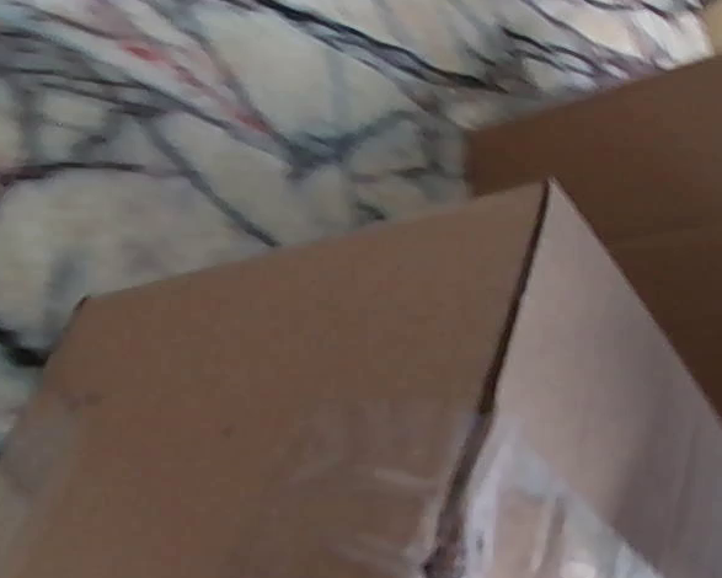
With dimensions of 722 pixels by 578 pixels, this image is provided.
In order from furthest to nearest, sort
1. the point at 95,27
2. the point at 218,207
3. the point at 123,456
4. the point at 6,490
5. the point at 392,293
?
the point at 218,207
the point at 95,27
the point at 6,490
the point at 123,456
the point at 392,293

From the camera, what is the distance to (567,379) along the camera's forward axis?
0.12m

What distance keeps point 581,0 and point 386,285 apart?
479mm

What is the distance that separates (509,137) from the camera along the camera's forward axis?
388 mm

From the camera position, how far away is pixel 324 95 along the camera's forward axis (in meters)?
0.33

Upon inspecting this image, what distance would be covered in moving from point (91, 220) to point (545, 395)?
0.18 m

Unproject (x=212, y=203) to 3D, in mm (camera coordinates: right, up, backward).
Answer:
(-52, 30, -286)

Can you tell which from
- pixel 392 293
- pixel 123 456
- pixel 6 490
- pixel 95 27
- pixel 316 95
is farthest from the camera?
pixel 316 95

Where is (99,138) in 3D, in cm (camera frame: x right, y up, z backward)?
(-8.5, 4.9, -25.5)

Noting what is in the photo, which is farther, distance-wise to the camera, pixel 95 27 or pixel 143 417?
pixel 95 27

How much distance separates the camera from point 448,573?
96mm

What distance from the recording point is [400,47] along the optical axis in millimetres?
378

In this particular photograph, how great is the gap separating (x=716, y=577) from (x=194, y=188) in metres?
0.21

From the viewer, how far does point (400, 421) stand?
11.2 cm

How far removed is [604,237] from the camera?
34.5cm

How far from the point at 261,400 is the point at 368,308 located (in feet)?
0.08

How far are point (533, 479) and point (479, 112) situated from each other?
0.33m

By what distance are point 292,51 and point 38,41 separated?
113mm

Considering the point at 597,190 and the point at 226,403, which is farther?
the point at 597,190

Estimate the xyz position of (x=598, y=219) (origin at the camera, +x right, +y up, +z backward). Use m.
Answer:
(0.104, 0.030, -0.348)

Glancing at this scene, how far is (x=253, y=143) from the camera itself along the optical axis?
0.996 ft

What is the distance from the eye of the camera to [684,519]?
0.493 feet

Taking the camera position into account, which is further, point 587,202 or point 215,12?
point 587,202
